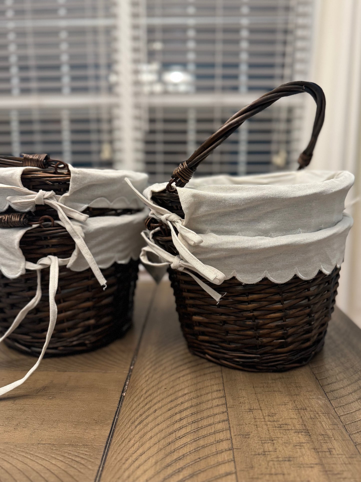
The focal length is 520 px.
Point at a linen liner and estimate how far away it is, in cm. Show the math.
Location: (250, 232)
Endpoints: (145, 240), (349, 217)
Apparent span = √((349 - 145)² + (240 - 217)²) = 205 px
Actual span ≈ 25.4 cm
Distance from the camera = focal length × actual span / apparent span = 520 × 25.4 / 205 = 64.4 cm
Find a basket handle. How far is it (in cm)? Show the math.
Location: (245, 115)
Endpoints: (165, 187), (323, 93)
Apparent span = √((323 - 165)² + (187 - 93)²) = 184 px
Actual span ≈ 22.2 cm
Distance from the camera = focal length × actual span / apparent span = 520 × 22.2 / 184 = 62.7 cm
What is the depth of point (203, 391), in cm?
67.8
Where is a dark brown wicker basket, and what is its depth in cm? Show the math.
Location: (256, 306)
Endpoints: (239, 111), (256, 369)
Apparent span = √((256 - 239)² + (369 - 111)²) = 259 px
Actual span ≈ 34.3 cm
Distance from the camera = focal length × actual span / apparent span = 520 × 34.3 / 259 = 68.9 cm
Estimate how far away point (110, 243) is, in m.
0.748
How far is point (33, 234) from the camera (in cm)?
69.7
